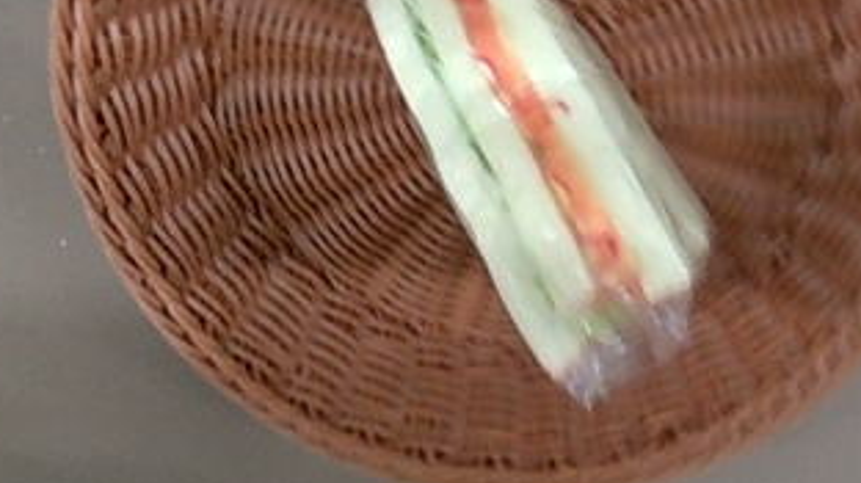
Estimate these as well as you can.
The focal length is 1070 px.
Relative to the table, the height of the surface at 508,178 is four inches.
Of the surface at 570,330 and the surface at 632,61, the surface at 570,330 is higher.
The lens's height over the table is fifteen inches.
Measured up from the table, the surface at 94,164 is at two inches.
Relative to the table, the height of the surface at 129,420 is zero inches.
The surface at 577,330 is five inches above the table.
